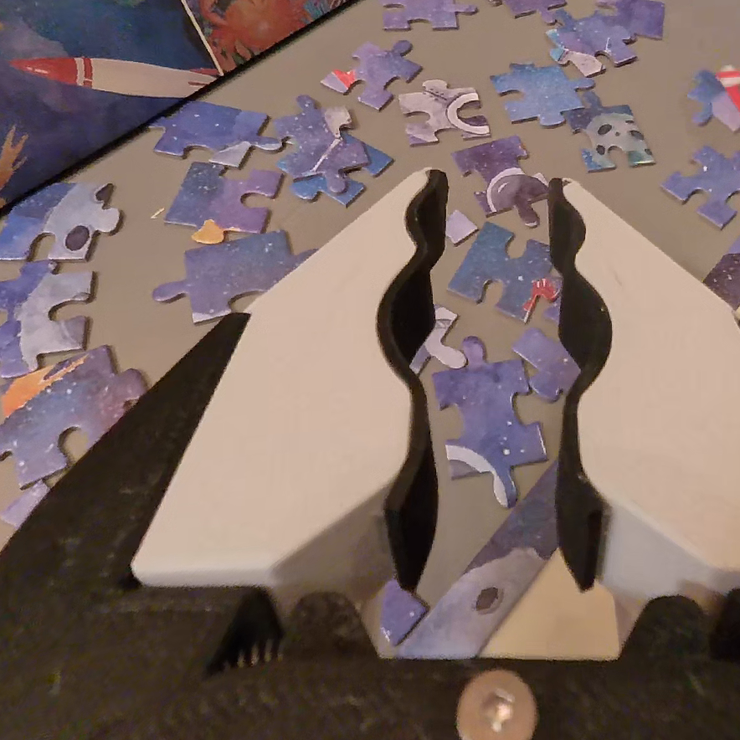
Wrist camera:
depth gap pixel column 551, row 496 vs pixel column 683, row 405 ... 104 millimeters
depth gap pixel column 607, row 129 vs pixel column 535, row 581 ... 62 millimeters
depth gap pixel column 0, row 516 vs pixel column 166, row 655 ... 129 millimeters
